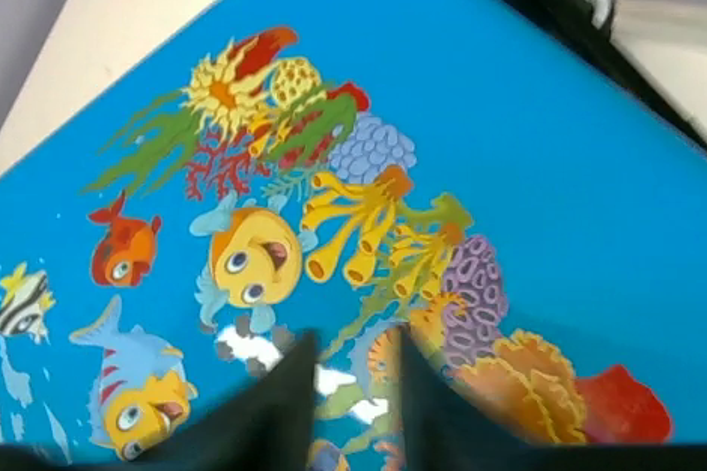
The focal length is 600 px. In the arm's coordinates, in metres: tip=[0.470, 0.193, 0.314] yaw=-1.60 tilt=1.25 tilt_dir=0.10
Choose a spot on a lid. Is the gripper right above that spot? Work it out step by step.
Lid: at (570, 182)
Where the gripper would land: (434, 375)
Gap right in the image ≈ 0.054 m
Gap up in the image ≈ 0.064 m
Image right, in the arm's axes = (cos(yaw), sin(yaw)) = (cos(-1.60), sin(-1.60)) = (-0.029, -1.000)
Image up, in the arm's axes = (-sin(yaw), cos(yaw)) = (1.000, -0.029)
Move = gap right × image right + gap up × image up = 0.054 × (-0.029, -1.000) + 0.064 × (1.000, -0.029) = (0.062, -0.056) m
Target = tip + move = (0.470, 0.193) + (0.062, -0.056) = (0.532, 0.137) m
Distance to move = √(0.062² + (-0.056)²) = 0.084 m
Lined up (within 0.02 m)? 0.084 ≥ 0.02, so no
